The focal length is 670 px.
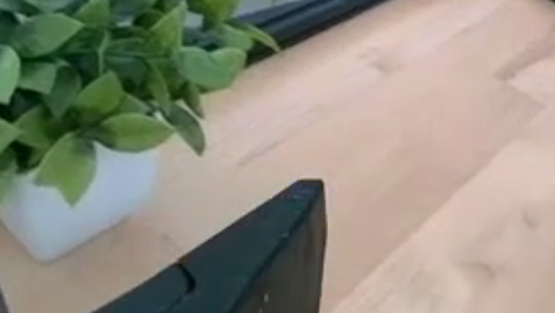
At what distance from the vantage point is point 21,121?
230mm

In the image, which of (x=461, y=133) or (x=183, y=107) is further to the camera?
(x=461, y=133)

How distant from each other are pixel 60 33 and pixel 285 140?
18.8cm

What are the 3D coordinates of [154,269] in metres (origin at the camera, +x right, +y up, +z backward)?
(-0.054, -0.051, -0.325)

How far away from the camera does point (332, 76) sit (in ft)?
1.459

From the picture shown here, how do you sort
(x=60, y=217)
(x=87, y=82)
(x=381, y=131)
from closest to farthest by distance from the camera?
(x=87, y=82) → (x=60, y=217) → (x=381, y=131)

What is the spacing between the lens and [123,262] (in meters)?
0.326

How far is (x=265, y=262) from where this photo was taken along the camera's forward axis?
0.078 metres

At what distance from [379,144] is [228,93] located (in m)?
0.099

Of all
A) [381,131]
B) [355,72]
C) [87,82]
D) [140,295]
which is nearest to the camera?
[140,295]

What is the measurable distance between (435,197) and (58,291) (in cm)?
19.4

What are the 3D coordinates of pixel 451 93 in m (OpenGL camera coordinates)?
(0.121, 0.043, -0.446)

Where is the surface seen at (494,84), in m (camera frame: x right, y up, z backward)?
(0.157, 0.051, -0.460)

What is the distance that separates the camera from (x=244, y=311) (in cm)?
7.1

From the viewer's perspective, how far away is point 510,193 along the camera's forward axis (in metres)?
0.382

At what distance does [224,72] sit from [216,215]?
0.111 m

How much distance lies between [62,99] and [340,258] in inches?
6.30

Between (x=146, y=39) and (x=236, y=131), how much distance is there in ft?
0.514

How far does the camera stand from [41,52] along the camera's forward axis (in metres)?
0.225

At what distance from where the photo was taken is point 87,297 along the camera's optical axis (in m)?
0.312

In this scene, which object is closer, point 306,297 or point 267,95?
point 306,297

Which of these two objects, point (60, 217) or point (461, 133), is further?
point (461, 133)

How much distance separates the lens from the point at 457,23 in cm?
51.4
